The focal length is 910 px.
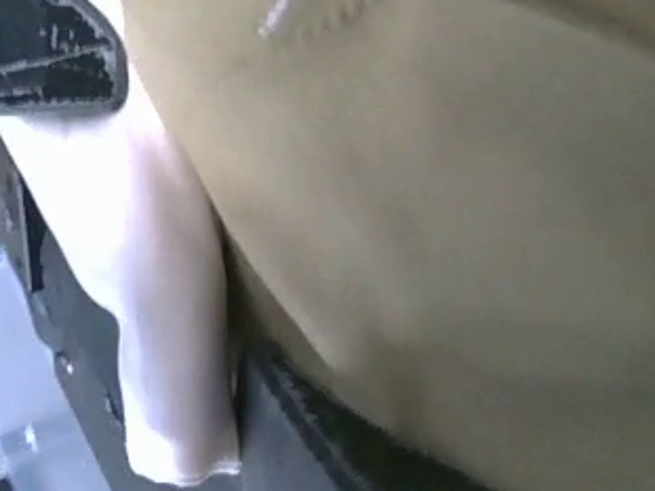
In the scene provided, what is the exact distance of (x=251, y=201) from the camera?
0.430 feet

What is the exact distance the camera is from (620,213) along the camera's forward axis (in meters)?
0.09

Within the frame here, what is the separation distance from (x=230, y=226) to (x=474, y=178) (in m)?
0.05

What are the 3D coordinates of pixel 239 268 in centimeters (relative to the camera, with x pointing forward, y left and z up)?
(14.8, 1.5, -0.4)

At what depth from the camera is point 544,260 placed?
9.5cm

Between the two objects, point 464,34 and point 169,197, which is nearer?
point 464,34

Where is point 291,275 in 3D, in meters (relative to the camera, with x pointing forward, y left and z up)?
(0.130, 0.006, -0.004)

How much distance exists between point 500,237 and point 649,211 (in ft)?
0.06

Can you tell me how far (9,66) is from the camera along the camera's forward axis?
12.9cm

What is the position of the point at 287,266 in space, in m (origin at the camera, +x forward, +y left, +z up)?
(0.130, 0.006, -0.003)

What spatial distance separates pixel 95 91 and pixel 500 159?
65mm

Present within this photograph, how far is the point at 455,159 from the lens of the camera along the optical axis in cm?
9.9

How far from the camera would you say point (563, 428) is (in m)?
0.10

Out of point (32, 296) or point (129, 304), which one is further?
point (32, 296)

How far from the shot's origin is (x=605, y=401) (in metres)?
0.10

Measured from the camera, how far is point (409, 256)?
11.0 centimetres

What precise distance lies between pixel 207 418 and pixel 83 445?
0.713 ft

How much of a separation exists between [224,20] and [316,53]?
0.02 metres

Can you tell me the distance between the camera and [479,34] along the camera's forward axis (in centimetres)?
9.1

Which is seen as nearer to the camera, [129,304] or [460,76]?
[460,76]

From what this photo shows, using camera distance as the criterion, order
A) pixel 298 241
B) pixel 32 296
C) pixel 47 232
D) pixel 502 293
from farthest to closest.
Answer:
pixel 32 296
pixel 47 232
pixel 298 241
pixel 502 293

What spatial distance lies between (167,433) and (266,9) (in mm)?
70

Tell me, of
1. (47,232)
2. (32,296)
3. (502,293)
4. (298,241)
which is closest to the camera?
(502,293)
